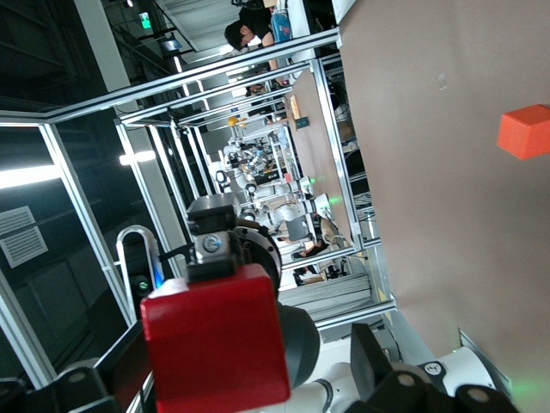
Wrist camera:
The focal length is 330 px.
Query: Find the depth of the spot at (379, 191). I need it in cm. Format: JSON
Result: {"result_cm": 128.7}
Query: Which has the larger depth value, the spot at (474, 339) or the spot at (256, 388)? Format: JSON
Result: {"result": "spot at (474, 339)"}
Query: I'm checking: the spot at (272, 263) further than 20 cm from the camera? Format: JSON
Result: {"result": true}
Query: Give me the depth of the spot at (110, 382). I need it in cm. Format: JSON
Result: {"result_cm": 11.3}
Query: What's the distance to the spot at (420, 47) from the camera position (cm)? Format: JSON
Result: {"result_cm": 70.5}
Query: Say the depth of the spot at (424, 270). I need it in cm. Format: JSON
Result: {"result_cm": 104.4}
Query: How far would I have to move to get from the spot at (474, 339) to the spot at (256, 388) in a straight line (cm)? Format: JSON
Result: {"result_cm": 90.8}
